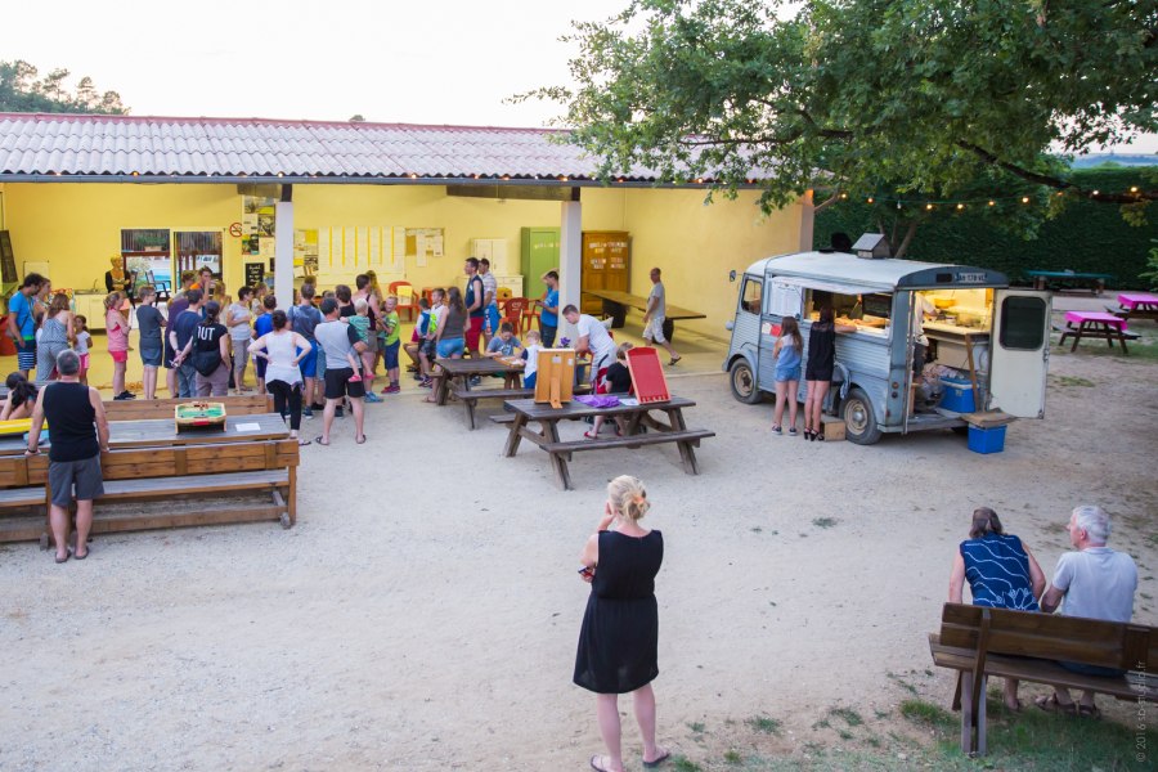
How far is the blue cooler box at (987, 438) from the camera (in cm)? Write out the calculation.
Edge pixels: (967, 439), (1005, 439)
Physical size ≈ 41.2 cm
Size in the image = 1005 − 967 = 38 px
Focal length ≈ 1110 px
Distance = focal length × physical size / size in the image = 1110 × 41.2 / 38 = 1203.5 cm
